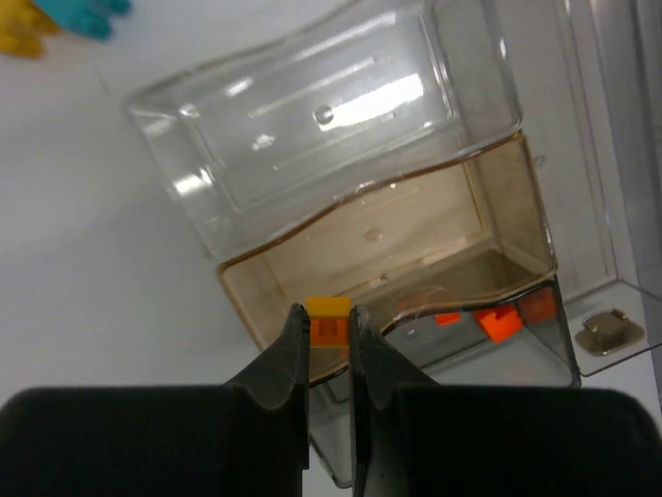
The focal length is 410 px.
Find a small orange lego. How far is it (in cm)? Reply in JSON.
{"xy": [327, 311], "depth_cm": 13.2}
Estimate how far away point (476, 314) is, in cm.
28.2
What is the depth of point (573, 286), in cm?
29.0
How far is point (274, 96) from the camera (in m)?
0.23
